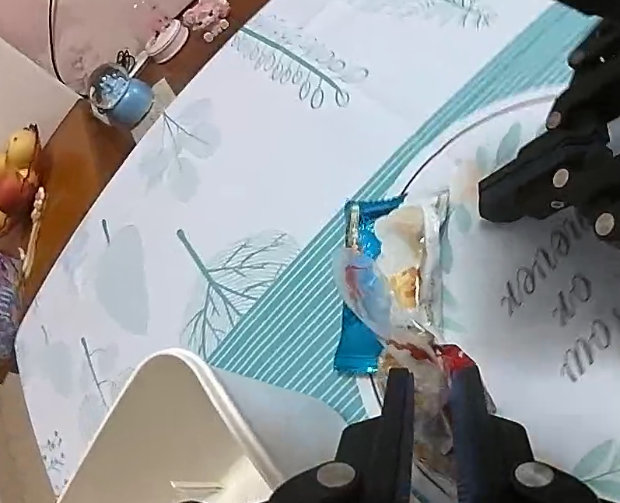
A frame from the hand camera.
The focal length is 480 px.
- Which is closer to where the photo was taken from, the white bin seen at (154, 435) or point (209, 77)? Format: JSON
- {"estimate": "white bin seen at (154, 435)"}
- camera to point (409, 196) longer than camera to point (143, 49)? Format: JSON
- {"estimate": false}
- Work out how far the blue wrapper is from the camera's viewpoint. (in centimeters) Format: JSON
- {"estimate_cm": 21}
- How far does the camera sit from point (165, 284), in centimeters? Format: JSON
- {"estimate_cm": 30}
